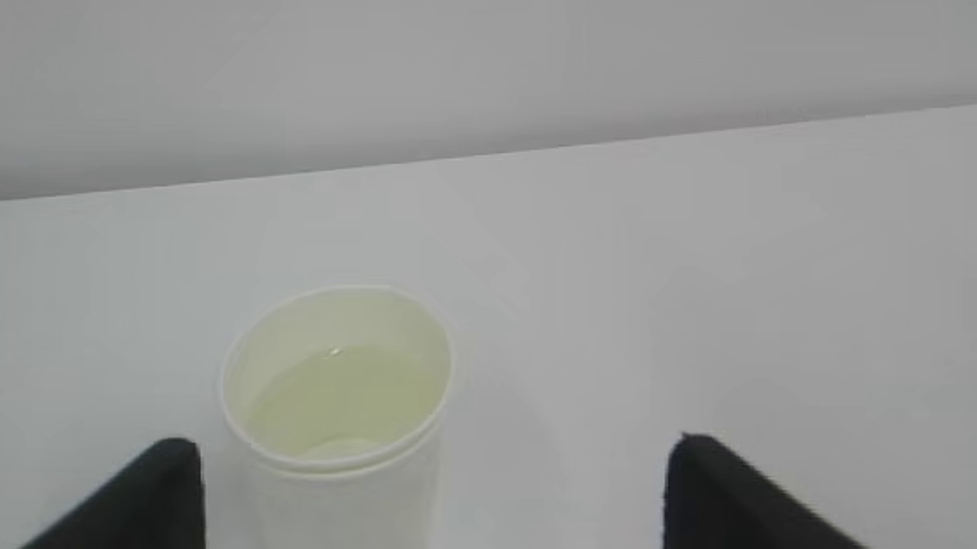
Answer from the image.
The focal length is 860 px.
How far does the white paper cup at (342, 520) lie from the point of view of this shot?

0.234 m.

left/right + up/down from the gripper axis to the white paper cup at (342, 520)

Left 0.024 m and down 0.074 m.

